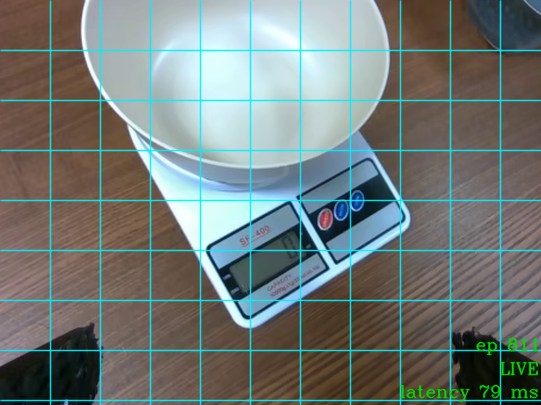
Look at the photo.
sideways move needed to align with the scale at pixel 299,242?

Right 0.9 cm

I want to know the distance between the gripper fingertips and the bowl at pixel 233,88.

21.9 cm

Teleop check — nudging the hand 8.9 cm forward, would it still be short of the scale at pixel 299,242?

Yes

